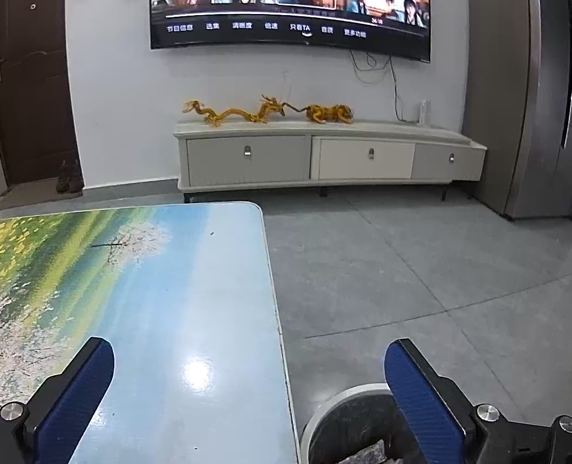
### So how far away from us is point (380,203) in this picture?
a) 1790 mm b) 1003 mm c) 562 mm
a)

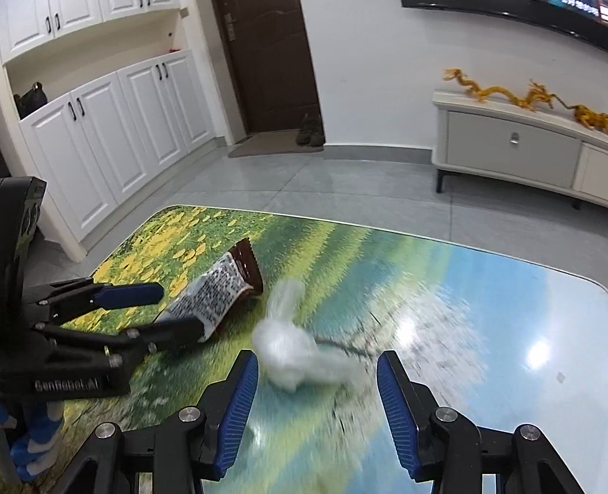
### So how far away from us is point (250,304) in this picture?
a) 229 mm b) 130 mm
a)

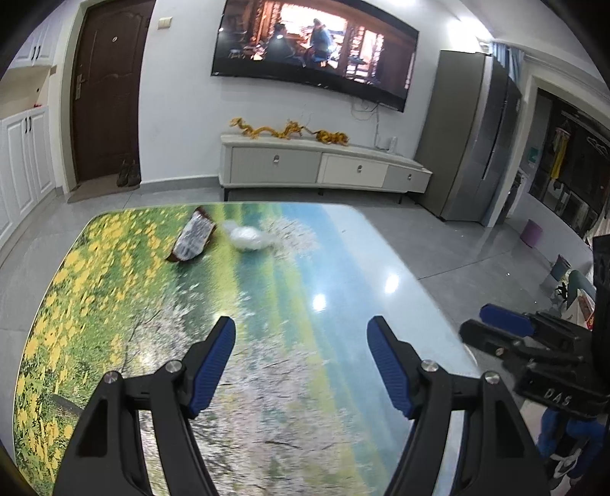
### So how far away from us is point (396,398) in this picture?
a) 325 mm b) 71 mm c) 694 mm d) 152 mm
b)

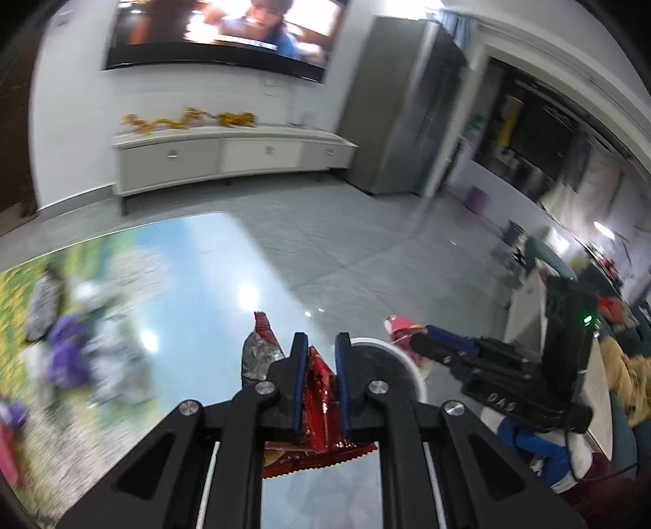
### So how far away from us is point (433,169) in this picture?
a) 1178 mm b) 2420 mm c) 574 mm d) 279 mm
b)

